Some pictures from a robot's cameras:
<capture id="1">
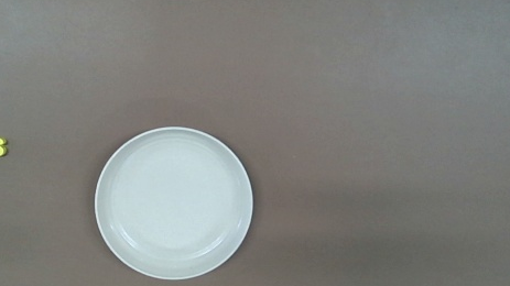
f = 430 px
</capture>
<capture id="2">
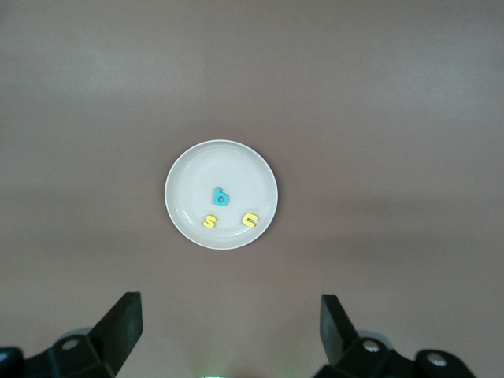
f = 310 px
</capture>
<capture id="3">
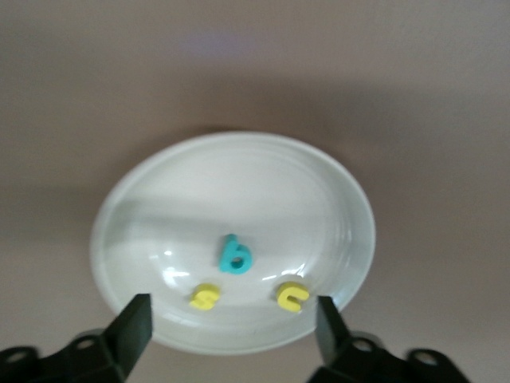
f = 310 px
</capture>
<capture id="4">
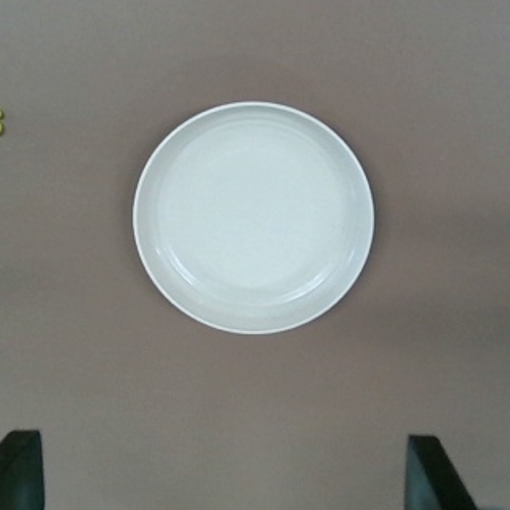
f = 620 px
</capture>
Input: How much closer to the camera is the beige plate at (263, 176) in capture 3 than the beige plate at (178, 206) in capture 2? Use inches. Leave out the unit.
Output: 13.6
